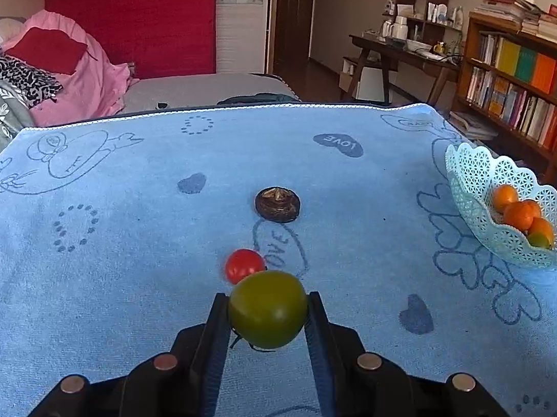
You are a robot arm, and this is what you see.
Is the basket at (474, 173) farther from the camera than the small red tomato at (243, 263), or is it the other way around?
basket
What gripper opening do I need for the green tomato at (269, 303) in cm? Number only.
2.9
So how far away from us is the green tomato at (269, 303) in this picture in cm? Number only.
10.6
